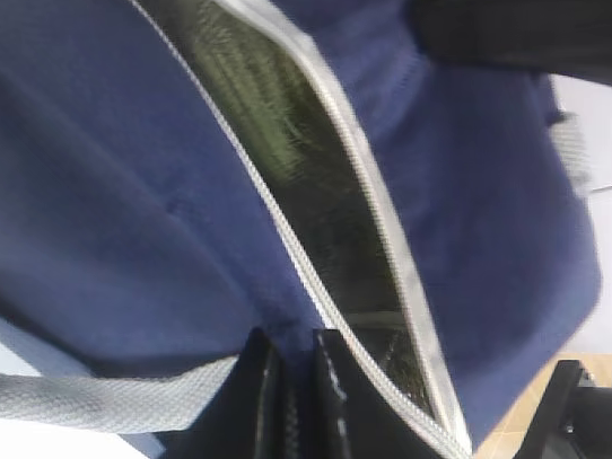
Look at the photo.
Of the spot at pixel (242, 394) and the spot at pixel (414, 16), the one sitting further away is the spot at pixel (414, 16).
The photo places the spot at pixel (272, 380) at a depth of 9.5 centimetres.
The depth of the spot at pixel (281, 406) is 9.9 centimetres.
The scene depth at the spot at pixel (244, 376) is 9.4 centimetres.
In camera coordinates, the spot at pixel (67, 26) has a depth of 13.6 centimetres.
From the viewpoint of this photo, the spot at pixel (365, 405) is 8.6 centimetres away.
